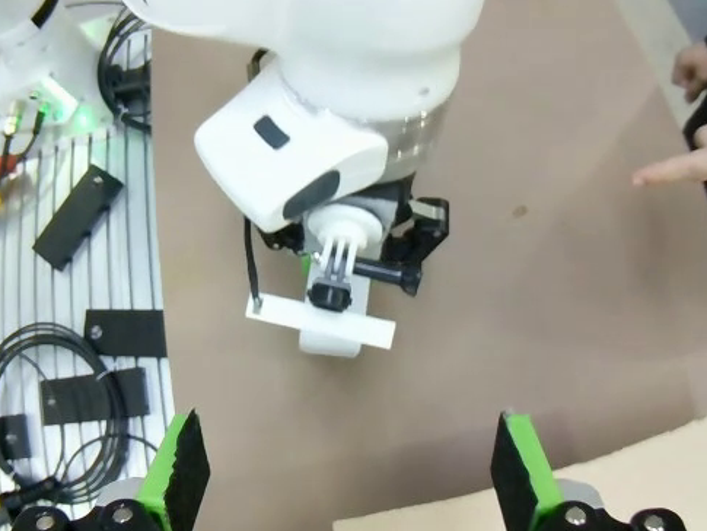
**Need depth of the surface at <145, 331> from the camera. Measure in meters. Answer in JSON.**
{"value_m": 0.611}

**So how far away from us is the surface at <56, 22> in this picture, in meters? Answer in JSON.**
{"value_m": 0.583}

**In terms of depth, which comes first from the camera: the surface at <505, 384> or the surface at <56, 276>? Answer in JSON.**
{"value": "surface at <505, 384>"}

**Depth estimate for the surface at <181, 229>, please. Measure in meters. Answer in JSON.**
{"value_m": 0.506}

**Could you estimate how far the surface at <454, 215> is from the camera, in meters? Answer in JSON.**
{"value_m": 0.503}

